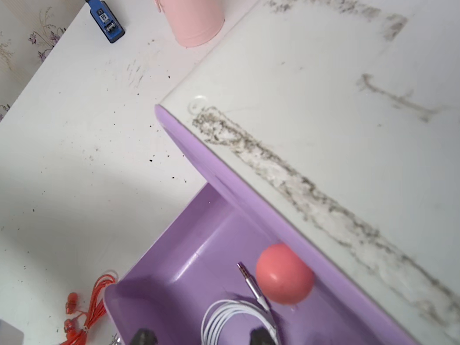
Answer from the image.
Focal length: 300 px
Question: In image terms, is the purple drawer at (162, 250) left of the end effector?
a: Yes b: No
Answer: a

Question: How far forward until the jaws are level with the purple drawer at (162, 250)?
a: 14.0cm b: 34.6cm c: 54.4cm d: 22.0cm
Answer: a

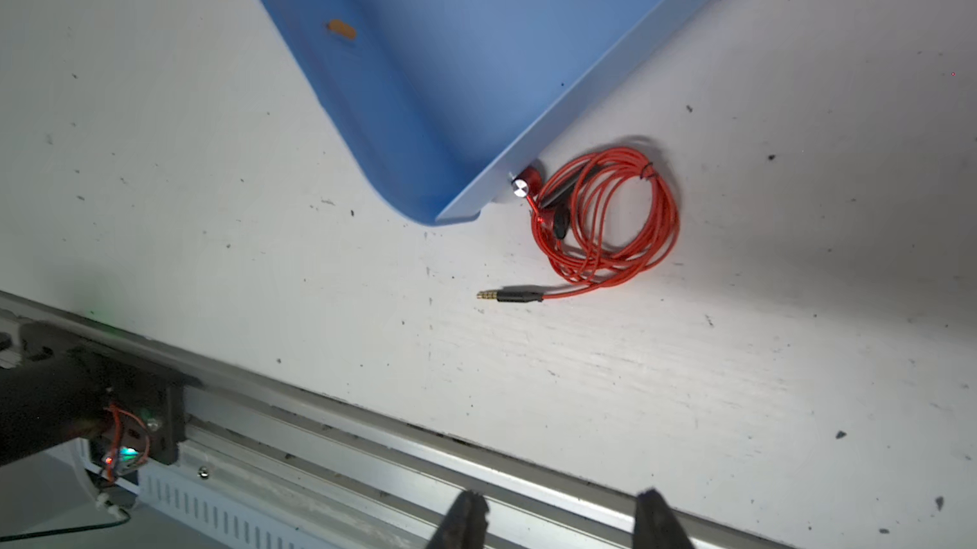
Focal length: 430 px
Question: In image terms, is the metal rail at (398, 440) left of the end effector?
a: No b: Yes
Answer: b

Question: How far forward until the jaws are level with the metal rail at (398, 440)?
a: 3.6cm b: 6.8cm c: 24.5cm d: 12.9cm
Answer: d

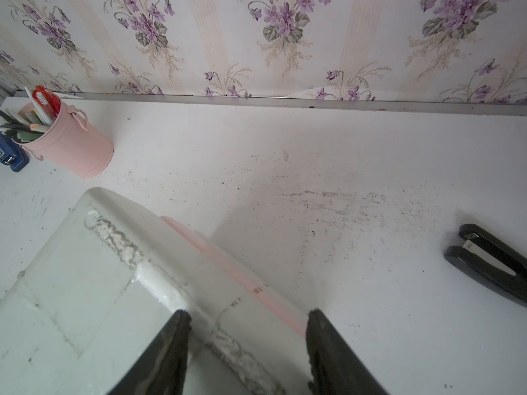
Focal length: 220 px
Question: In image terms, is the black stapler at (506, 270) left of the end effector?
a: Yes b: No
Answer: b

Question: How far forward until the jaws are level with the black stapler at (506, 270)?
a: 3.3cm b: 13.6cm c: 6.7cm d: 27.6cm
Answer: b

